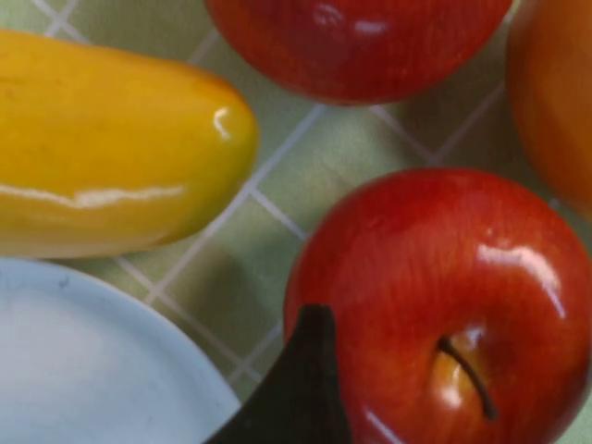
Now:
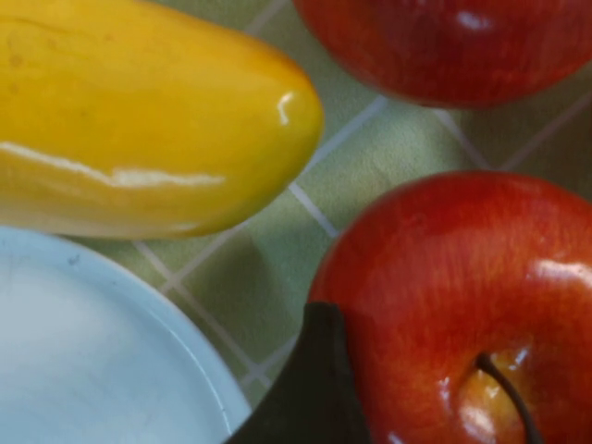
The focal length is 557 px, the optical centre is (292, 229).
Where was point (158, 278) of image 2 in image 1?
[142, 290]
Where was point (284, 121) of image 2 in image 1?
[223, 134]
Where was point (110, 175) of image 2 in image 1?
[73, 198]
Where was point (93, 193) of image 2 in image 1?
[62, 217]
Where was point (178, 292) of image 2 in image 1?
[162, 301]
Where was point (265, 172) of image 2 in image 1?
[210, 180]
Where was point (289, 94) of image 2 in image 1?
[222, 110]
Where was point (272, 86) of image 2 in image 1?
[206, 104]
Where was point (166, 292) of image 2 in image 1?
[151, 303]
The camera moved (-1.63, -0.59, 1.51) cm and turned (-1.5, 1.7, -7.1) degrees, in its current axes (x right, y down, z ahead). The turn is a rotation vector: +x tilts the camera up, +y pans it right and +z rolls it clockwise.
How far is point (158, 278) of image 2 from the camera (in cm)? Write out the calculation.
Match in image 1: (142, 290)
Lens distortion: small
Corrected for the turn = (142, 290) rotated by (1.5, -1.7, 7.1) degrees = (119, 256)
Parallax in x = 119 - 158 = -39 px
Pixels from centre = 119 - 292 = -173 px
Depth = (focal length * move right - pixels from centre * move ahead) / parallax = (557 * (-1.63) - (-173) * 1.51) / (-39) = (-907.91 - (-261.23)) / (-39) = -646.68 / (-39) = 16.6 cm
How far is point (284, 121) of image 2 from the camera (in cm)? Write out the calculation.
Match in image 1: (223, 134)
Lens distortion: small
Corrected for the turn = (223, 134) rotated by (1.5, -1.7, 7.1) degrees = (219, 110)
Parallax in x = 219 - 284 = -65 px
Pixels from centre = 219 - 292 = -73 px
Depth = (focal length * move right - pixels from centre * move ahead) / parallax = (557 * (-1.63) - (-73) * 1.51) / (-65) = (-907.91 - (-110.23)) / (-65) = -797.68 / (-65) = 12.3 cm
